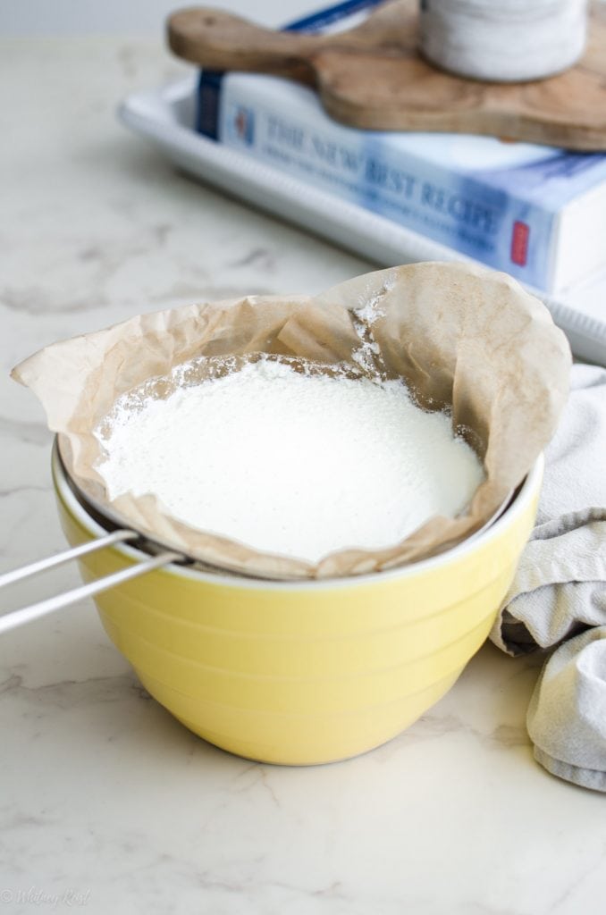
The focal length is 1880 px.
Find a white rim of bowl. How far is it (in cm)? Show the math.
Location: (308, 584)
Endpoints: (96, 537), (525, 507)
Apparent span = sqrt((525 - 96)**2 + (537 - 507)**2) = 430 px
True span ~ 17.2 cm
Distance = focal length * true span / apparent span = 1880 * 17.2 / 430 = 75.2 cm
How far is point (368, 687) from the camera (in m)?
0.776
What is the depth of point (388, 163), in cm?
121.5
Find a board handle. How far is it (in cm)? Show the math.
Location: (238, 43)
Endpoints: (166, 29), (307, 60)
Apparent span = sqrt((307 - 166)**2 + (60 - 29)**2) = 144 px
True span ~ 10.0 cm
Distance = focal length * true span / apparent span = 1880 * 10.0 / 144 = 130.6 cm
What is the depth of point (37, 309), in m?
1.217
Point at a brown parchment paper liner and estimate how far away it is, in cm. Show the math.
Location: (361, 331)
Endpoints: (45, 409), (567, 368)
Apparent span = sqrt((567 - 45)**2 + (409 - 368)**2) = 524 px
True span ~ 23.1 cm
Distance = focal length * true span / apparent span = 1880 * 23.1 / 524 = 82.9 cm
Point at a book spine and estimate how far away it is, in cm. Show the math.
Location: (384, 179)
Endpoints: (223, 99), (552, 258)
Apparent span = sqrt((552 - 223)**2 + (258 - 99)**2) = 365 px
True span ~ 23.7 cm
Distance = focal length * true span / apparent span = 1880 * 23.7 / 365 = 122.1 cm
